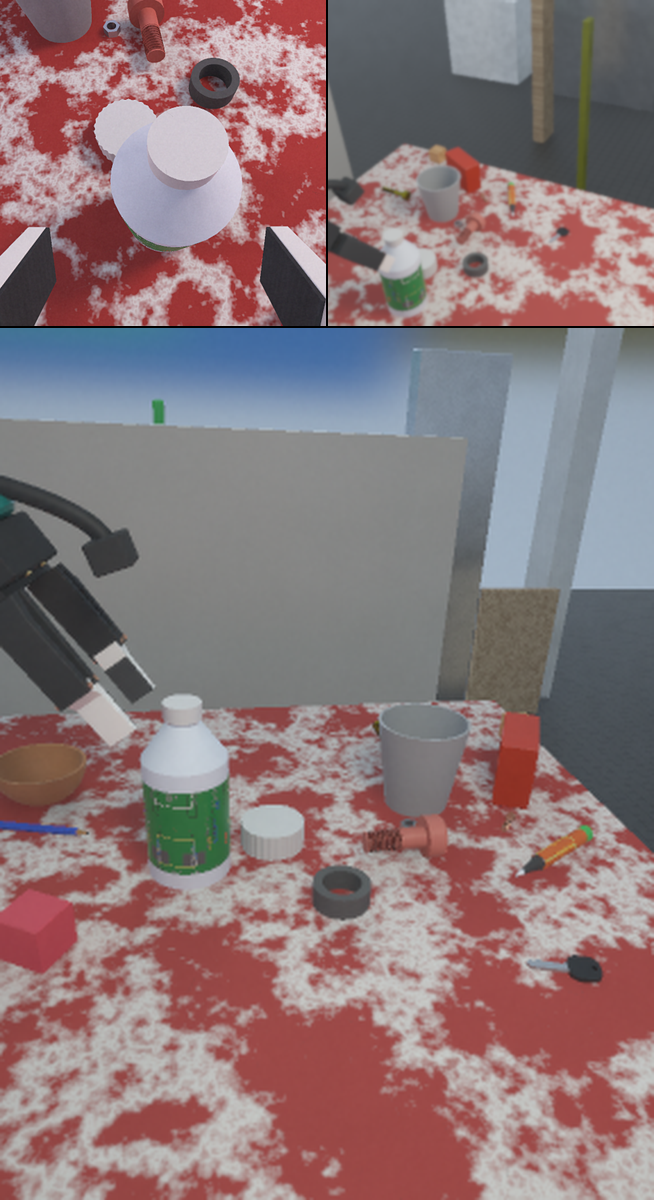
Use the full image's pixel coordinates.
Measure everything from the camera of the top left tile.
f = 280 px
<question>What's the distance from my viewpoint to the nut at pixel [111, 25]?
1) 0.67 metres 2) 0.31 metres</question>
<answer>2</answer>
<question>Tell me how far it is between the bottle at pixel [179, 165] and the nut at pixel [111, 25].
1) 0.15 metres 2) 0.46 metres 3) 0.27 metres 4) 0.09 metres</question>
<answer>3</answer>
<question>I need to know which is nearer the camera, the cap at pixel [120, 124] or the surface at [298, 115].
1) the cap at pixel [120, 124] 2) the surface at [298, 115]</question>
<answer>1</answer>
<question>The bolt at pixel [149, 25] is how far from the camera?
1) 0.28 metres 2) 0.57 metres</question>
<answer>1</answer>
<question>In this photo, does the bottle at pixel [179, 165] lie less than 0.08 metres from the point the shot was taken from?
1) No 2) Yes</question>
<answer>1</answer>
